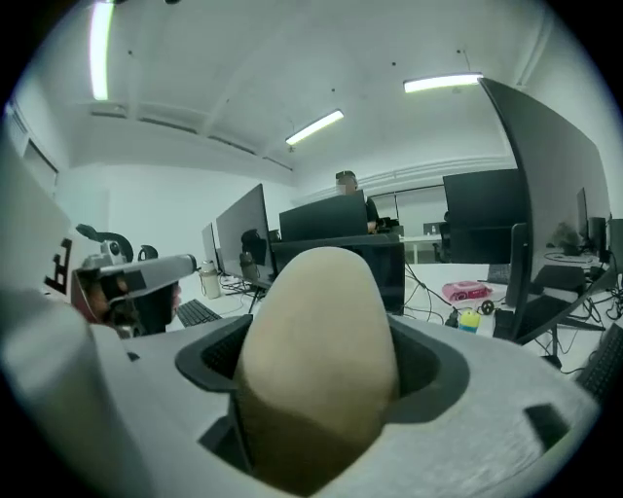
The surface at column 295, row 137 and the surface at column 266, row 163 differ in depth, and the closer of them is the surface at column 295, row 137.
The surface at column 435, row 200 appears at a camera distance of 7.8 ft.
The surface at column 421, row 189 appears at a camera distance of 8.3 ft.
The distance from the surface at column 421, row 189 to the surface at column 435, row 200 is 1.2 ft.
